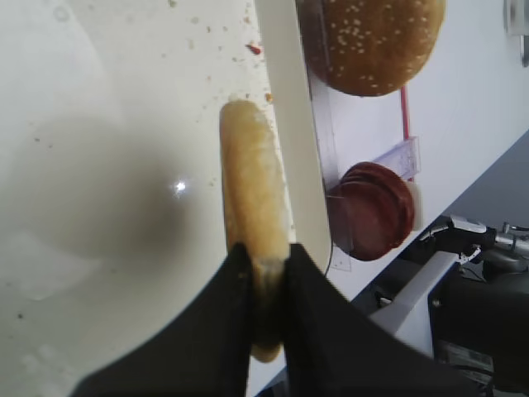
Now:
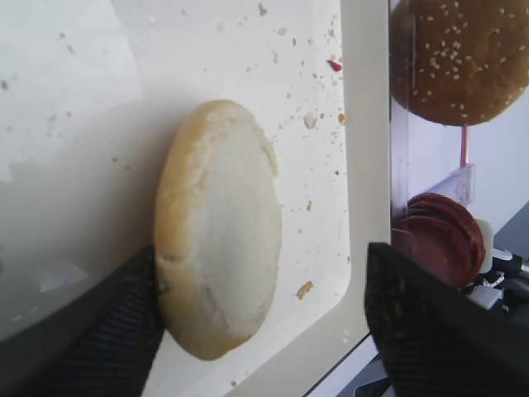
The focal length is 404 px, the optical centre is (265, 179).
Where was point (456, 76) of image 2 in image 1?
[361, 50]
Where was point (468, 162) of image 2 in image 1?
[411, 135]
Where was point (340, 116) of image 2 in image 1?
[267, 95]
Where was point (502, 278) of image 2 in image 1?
[478, 250]
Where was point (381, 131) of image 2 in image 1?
[303, 107]
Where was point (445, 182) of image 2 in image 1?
[387, 154]
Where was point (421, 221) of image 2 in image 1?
[351, 186]
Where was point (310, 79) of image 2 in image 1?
[230, 63]
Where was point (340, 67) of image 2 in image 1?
[260, 51]
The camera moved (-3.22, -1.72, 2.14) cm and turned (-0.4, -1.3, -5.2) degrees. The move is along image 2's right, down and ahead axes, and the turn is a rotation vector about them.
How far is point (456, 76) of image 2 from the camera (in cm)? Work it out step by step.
In image 1: (361, 50)
Lens distortion: small
Corrected for the turn = (361, 50) rotated by (0.4, 1.3, 5.2) degrees = (382, 56)
Disparity in x = 382 − 456 = -74 px
Pixels from centre = 382 − 265 = 117 px
Depth = (focal length × move right − pixels from centre × move ahead) / disparity = (404 × (-3.22) − 117 × 2.14) / (-74) = (-1300.88 − 250.38) / (-74) = -1551.26 / (-74) = 21.0 cm
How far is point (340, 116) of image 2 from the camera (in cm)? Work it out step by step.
In image 1: (267, 95)
Lens distortion: small
Corrected for the turn = (267, 95) rotated by (0.4, 1.3, 5.2) degrees = (284, 93)
Disparity in x = 284 − 340 = -56 px
Pixels from centre = 284 − 265 = 19 px
Depth = (focal length × move right − pixels from centre × move ahead) / disparity = (404 × (-3.22) − 19 × 2.14) / (-56) = (-1300.88 − 40.66) / (-56) = -1341.54 / (-56) = 24.0 cm
